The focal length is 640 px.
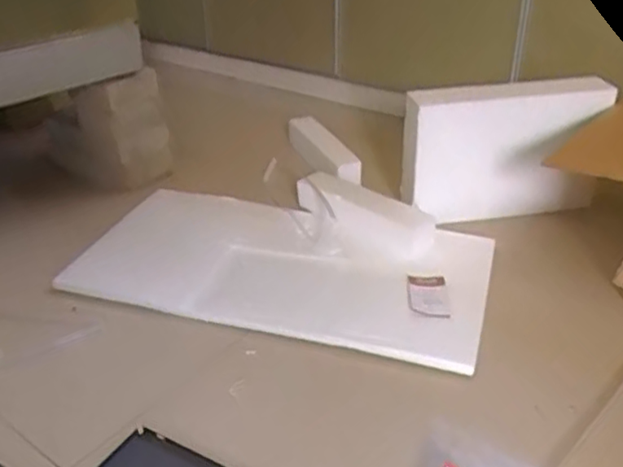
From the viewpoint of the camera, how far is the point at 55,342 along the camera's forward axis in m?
0.783

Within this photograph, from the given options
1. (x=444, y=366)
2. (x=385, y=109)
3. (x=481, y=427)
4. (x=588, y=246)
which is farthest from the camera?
(x=385, y=109)

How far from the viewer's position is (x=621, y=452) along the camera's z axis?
2.092 ft

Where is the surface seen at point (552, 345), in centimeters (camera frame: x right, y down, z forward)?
(29.1, 13.5, 77.4)

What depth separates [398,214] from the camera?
955 mm

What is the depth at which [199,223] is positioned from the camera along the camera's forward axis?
1.002 m

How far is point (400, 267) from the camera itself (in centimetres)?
87.6

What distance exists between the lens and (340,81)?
1.468 metres

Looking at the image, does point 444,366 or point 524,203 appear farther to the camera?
point 524,203

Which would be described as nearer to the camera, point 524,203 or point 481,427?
point 481,427

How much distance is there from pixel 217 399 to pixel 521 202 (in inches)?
23.44

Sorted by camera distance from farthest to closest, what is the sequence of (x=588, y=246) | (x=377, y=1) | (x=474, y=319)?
(x=377, y=1), (x=588, y=246), (x=474, y=319)

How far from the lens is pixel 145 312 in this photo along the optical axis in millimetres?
826

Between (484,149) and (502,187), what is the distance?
0.076 m

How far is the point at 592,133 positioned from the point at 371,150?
2.285ft

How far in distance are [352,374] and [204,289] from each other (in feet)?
0.861

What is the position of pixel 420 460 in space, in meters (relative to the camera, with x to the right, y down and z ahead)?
(0.104, 0.218, 0.610)

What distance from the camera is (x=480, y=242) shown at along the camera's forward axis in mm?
928

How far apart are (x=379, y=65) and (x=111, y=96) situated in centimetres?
64.6

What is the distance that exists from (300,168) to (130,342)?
472mm

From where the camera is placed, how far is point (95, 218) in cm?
136.2

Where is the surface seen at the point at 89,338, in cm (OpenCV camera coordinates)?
(-27.2, 12.8, 77.7)

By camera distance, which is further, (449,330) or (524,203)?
(524,203)
